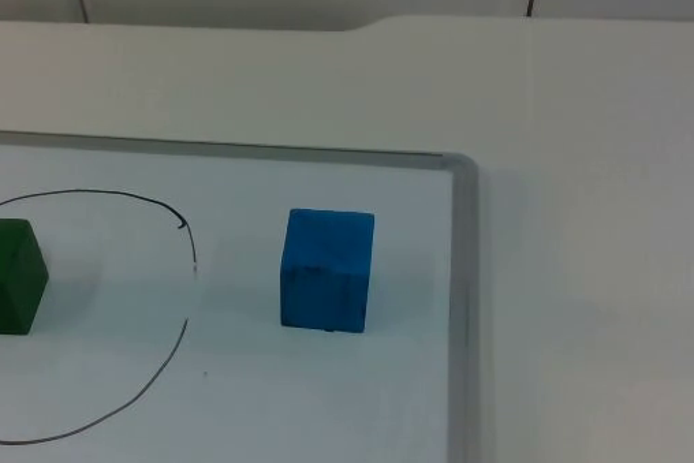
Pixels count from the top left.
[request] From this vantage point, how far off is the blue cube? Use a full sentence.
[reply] Looking through the camera, the blue cube is about 455 mm away.
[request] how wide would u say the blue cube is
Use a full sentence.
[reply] The blue cube is roughly 47 mm across.
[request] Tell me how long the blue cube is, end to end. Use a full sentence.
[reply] Lengthwise, the blue cube comes in at around 67 mm.
